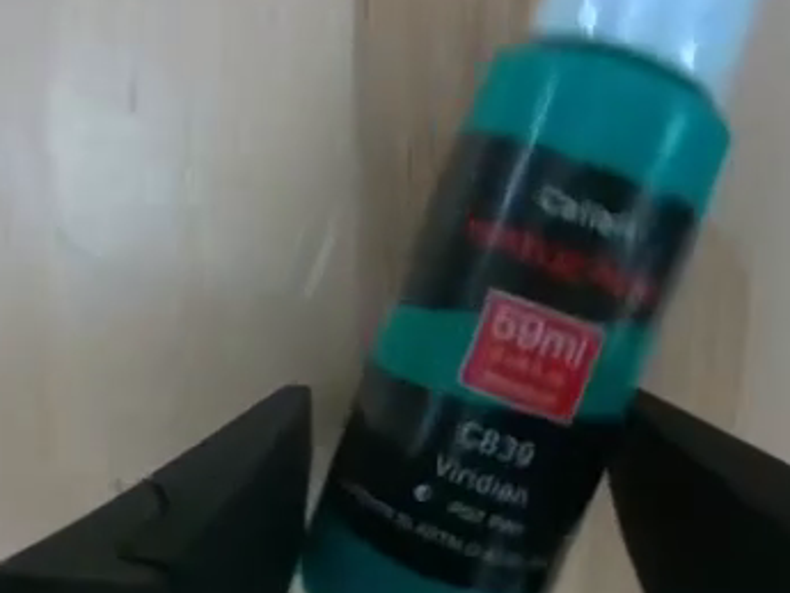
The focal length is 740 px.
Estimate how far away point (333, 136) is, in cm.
11.5
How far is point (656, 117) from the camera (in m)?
0.080
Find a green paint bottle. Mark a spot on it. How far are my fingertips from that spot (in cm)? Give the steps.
Where the fingertips would meet: pixel (474, 409), depth ≈ 11.0 cm
Green paint bottle: pixel (548, 319), depth ≈ 8.0 cm
Forward = object depth - fingertip depth = 8.0 - 11.0 = -3.0 cm
Right of the fingertips ≈ 0.5 cm
Down from the fingertips ≈ -1.5 cm
Total distance = √(forward² + right² + down²) = √((-3.0)² + 0.5² + (-1.5)²) = 3.4 cm
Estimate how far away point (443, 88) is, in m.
0.116
